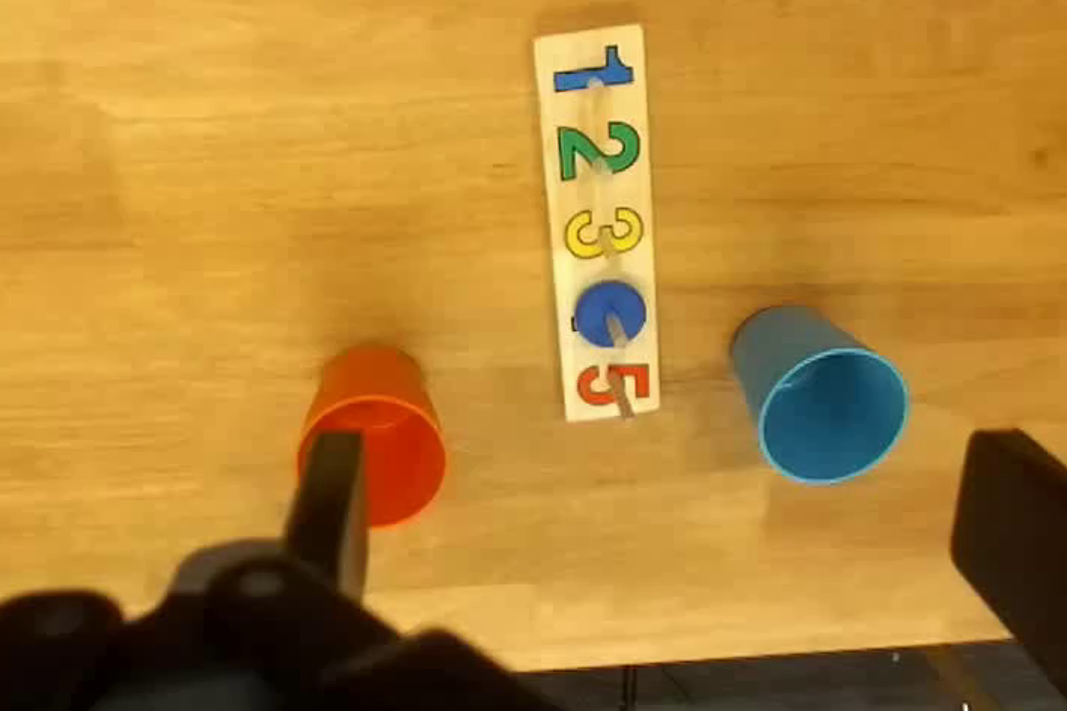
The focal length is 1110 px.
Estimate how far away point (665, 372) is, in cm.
63.2
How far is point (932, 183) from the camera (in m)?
0.595
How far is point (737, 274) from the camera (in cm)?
60.9
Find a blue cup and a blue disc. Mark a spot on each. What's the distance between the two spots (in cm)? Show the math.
Blue cup: at (831, 411), depth ~ 60.9 cm
Blue disc: at (611, 315), depth ~ 60.4 cm
Offset across the image ~ 13.3 cm
Depth offset = 60.9 - 60.4 = 0.5 cm
Straight-line distance = sqrt(offset across the image**2 + depth offset**2) = sqrt(13.3**2 + 0.5**2) = 13.3 cm
